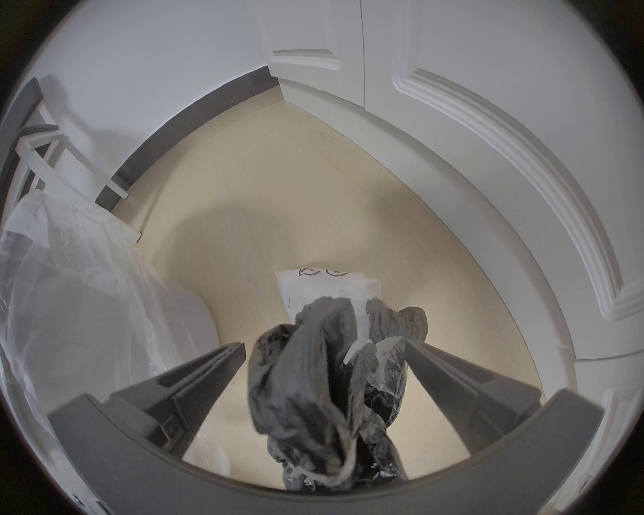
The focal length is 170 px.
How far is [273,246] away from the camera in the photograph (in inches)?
9.40

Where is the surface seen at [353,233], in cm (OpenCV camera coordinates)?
(4.2, -3.4, 22.7)

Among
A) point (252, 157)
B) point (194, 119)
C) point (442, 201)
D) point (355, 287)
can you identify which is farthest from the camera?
point (194, 119)

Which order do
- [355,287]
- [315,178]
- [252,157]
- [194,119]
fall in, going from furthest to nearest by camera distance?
[194,119]
[252,157]
[315,178]
[355,287]

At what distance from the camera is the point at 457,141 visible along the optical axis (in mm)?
113

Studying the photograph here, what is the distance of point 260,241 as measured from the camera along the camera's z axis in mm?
245

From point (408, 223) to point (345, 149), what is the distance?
0.186 metres

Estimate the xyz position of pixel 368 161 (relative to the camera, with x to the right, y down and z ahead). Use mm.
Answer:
(81, -169, 270)

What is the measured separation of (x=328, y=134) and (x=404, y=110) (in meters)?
0.214

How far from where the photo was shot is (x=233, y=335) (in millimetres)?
204

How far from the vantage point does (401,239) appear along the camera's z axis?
0.214 metres

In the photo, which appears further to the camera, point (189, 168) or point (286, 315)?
point (189, 168)

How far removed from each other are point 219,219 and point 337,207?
206mm

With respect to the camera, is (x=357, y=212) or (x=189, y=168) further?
(x=189, y=168)

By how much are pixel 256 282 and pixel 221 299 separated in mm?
62

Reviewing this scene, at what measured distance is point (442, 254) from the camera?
0.652 ft

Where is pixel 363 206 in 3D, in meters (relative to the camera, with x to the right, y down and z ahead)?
(0.060, -0.075, 0.240)

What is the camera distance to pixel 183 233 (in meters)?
0.280

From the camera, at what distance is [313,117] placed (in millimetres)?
351

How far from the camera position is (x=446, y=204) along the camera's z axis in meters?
0.185

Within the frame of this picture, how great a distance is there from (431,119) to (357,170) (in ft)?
0.505

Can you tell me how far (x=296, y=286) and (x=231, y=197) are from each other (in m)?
0.236

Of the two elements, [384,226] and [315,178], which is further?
[315,178]
